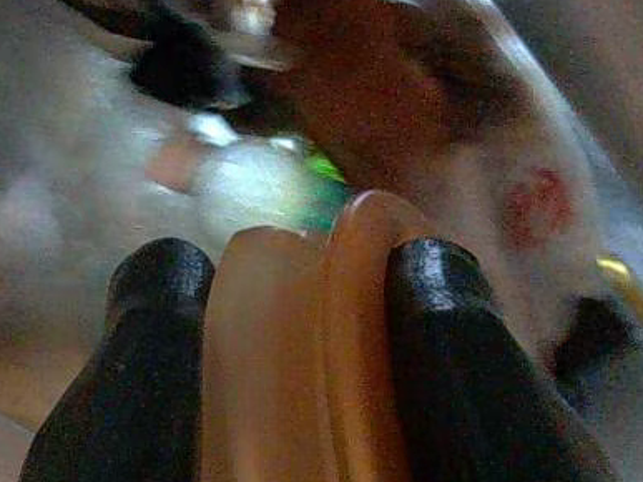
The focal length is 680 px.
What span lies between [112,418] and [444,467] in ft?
0.100

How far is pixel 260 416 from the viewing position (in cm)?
7.3

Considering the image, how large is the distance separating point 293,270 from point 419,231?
0.087 ft

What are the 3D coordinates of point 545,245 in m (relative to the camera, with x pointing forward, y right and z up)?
(0.392, 0.123, -0.002)

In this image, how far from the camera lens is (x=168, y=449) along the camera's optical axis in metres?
0.059

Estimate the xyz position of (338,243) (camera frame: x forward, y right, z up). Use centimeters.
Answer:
(9.0, 0.2, 0.0)

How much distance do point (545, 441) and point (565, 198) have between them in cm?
35.4

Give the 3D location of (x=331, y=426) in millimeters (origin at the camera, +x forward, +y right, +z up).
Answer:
(70, 1, -19)

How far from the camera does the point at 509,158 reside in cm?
37.2

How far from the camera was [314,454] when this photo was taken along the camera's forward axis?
0.069m

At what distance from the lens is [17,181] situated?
22.0 cm

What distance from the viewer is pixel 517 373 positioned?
69 mm

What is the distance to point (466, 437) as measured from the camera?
0.062 m

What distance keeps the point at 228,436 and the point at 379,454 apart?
16 mm

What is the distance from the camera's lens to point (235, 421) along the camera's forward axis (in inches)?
2.88

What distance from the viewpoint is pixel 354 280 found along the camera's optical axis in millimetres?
85

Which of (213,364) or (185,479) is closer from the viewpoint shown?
(185,479)

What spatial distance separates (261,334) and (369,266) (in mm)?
18

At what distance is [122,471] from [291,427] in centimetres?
2.0
